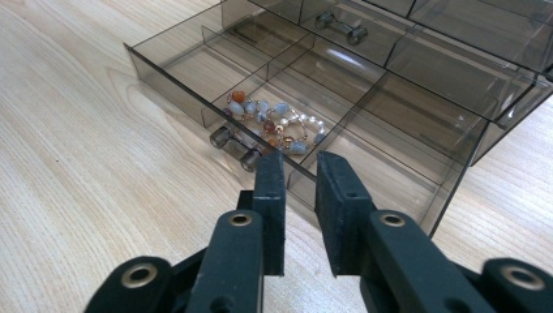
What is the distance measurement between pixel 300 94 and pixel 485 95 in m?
0.12

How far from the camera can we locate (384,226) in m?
0.07

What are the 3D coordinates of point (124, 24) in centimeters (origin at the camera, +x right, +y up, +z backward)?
(-14.2, 12.4, -26.3)

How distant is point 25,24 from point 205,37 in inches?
6.28

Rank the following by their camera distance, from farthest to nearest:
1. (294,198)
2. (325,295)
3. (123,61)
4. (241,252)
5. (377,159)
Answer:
(123,61)
(377,159)
(294,198)
(325,295)
(241,252)

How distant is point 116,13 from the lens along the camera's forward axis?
272mm

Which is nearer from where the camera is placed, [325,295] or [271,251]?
[271,251]

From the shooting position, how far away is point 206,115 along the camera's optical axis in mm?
180

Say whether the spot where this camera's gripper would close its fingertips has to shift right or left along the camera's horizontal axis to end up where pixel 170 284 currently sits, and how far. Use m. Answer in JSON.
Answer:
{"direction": "left", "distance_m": 0.029}

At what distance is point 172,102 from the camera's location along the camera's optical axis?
200mm

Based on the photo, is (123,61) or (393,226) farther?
(123,61)

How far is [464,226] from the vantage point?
0.17m

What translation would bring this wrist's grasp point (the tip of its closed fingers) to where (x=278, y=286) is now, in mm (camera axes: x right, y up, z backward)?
(-8, -57, -26)

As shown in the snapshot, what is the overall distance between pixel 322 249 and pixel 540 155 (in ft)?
0.60

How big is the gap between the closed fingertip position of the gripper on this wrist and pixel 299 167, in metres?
0.03

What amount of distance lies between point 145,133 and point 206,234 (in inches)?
3.30

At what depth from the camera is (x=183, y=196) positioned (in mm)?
163

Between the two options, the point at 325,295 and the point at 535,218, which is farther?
the point at 535,218

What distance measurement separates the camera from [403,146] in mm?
198

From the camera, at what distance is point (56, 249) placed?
0.461ft

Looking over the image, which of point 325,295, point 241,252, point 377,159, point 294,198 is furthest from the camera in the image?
point 377,159

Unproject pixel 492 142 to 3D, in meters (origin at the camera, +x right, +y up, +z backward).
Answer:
(0.130, 0.008, -0.169)

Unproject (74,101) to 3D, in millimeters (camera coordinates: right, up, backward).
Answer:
(-143, 39, -201)

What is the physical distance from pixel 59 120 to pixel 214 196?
0.402 ft

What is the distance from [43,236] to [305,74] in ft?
0.67

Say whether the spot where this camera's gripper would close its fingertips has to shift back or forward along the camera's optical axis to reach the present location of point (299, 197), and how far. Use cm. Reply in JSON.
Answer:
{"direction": "forward", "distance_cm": 5.5}

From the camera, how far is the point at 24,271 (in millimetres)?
134
